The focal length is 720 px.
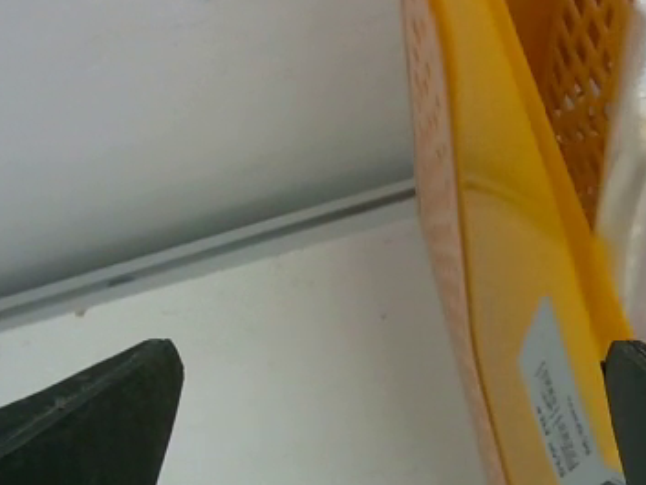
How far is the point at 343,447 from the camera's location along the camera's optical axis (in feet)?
1.546

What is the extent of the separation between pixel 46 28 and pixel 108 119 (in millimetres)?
77

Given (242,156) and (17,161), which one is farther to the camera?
(242,156)

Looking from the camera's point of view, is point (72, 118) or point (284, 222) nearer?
point (72, 118)

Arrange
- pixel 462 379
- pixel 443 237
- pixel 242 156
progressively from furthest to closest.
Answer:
pixel 242 156
pixel 462 379
pixel 443 237

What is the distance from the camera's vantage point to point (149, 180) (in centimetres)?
53.7

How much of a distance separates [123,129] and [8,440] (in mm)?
416

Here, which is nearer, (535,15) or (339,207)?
(535,15)

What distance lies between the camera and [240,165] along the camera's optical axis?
546 mm

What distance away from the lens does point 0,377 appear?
20.85 inches

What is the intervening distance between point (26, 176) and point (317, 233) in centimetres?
20.2

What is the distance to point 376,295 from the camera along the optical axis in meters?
0.516

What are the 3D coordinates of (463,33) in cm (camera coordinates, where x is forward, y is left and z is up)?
(26.9, -5.4, 7.9)

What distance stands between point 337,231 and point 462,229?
217 millimetres

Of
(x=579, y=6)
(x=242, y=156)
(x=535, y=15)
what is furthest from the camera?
(x=242, y=156)

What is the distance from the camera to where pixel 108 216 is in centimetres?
56.1

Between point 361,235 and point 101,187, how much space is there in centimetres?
18.7

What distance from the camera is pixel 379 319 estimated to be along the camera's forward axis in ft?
1.665

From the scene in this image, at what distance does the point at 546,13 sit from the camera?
0.368 metres

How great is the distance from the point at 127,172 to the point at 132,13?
0.138 metres

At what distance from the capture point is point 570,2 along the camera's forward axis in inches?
13.41

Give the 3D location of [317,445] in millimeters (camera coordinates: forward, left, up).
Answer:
(474, 3, -135)

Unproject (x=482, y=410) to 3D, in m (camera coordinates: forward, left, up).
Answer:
(0.415, -0.095, -0.101)
